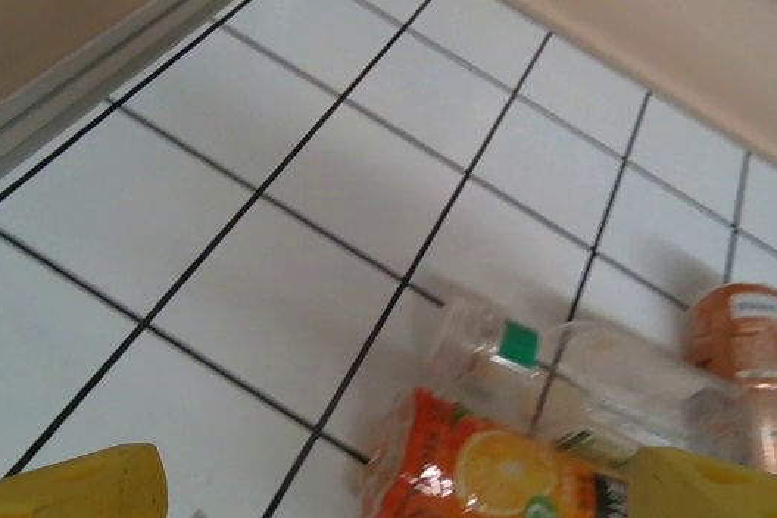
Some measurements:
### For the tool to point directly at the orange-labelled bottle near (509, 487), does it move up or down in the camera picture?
down

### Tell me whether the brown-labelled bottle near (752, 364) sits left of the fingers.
Nope.

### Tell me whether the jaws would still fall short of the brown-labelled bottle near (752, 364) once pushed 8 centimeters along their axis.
Yep.

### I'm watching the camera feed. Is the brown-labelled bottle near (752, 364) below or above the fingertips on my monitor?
Above.

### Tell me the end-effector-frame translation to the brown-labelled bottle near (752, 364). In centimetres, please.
right by 19.5, down by 11.6, forward by 18.8

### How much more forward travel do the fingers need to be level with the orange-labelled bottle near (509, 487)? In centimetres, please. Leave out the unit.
9.9

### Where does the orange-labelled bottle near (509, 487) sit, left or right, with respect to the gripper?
right

